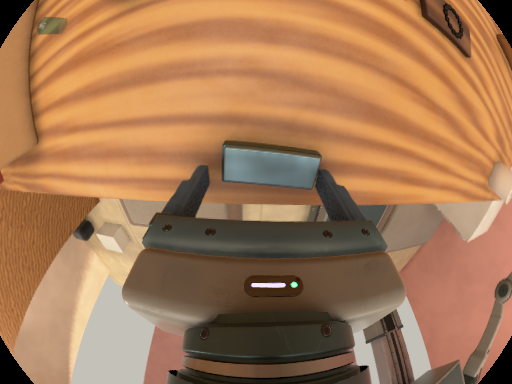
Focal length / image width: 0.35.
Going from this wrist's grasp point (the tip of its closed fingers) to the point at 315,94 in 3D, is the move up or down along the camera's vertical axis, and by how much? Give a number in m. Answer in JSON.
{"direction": "up", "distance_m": 0.070}

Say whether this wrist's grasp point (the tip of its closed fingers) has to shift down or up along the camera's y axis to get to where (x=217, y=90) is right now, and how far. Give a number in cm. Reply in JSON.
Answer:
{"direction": "up", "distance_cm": 7.1}

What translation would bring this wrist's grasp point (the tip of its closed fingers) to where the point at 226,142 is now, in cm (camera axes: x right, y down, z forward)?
(-3.3, -2.8, -1.4)

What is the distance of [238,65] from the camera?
11.9 centimetres

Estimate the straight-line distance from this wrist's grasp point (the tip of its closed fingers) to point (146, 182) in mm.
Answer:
136

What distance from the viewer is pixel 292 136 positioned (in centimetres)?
15.5

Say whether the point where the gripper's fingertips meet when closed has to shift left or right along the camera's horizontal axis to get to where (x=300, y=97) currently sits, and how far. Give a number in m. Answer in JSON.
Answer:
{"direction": "right", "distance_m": 0.031}

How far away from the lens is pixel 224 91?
132 mm

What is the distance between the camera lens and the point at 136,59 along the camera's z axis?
0.347 ft

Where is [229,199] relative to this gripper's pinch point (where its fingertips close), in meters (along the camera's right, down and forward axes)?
(-0.036, 0.023, 0.030)

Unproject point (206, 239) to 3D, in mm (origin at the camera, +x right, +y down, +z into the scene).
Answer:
(-20, 19, 68)

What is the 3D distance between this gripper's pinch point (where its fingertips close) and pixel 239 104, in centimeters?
6.8

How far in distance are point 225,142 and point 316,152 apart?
0.273ft

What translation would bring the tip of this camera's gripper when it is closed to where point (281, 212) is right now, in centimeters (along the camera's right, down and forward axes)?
(17.0, 15.7, 105.1)

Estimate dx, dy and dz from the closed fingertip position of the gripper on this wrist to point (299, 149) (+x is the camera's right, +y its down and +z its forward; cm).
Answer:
(3.3, -2.4, -0.8)

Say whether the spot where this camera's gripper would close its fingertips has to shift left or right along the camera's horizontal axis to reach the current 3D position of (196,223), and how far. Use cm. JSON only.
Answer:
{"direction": "left", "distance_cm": 3.4}

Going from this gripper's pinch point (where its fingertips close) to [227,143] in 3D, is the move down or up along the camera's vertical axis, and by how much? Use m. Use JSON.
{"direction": "up", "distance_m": 0.027}

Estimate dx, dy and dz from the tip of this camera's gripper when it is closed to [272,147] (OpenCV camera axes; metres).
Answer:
(0.007, -0.024, -0.013)
